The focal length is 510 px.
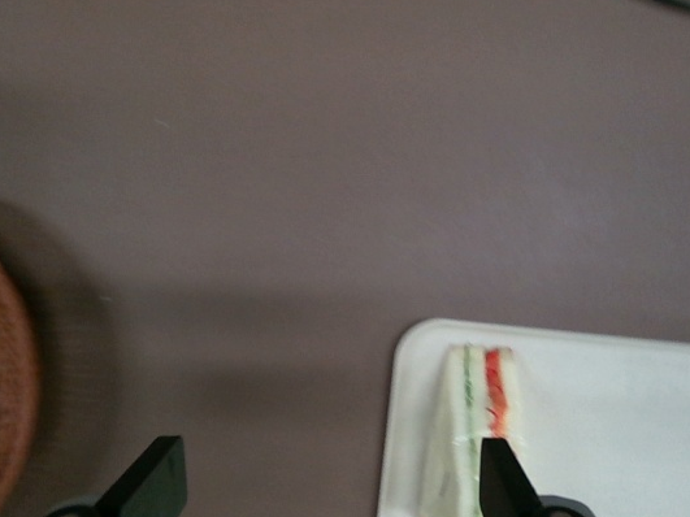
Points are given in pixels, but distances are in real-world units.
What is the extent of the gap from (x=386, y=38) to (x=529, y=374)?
27.9 centimetres

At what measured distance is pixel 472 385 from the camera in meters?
0.37

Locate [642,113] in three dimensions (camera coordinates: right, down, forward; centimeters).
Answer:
(22.8, -11.1, 37.7)

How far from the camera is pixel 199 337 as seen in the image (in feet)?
1.29

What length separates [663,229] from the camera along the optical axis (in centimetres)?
37.6

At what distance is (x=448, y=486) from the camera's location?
342mm

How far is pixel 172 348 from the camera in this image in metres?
0.40

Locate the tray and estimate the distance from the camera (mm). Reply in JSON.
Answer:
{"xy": [656, 457], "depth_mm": 372}

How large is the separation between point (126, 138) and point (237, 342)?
0.18m

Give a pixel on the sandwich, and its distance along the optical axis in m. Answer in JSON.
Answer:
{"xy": [468, 438], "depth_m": 0.351}

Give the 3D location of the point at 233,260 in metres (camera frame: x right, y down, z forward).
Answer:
(-0.085, 0.002, 0.393)

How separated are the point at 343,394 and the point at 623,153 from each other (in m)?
0.28

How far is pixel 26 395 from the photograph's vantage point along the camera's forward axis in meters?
0.34

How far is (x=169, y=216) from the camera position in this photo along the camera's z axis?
395 mm

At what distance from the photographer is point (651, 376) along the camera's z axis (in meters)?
0.37

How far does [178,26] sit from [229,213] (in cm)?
14.5
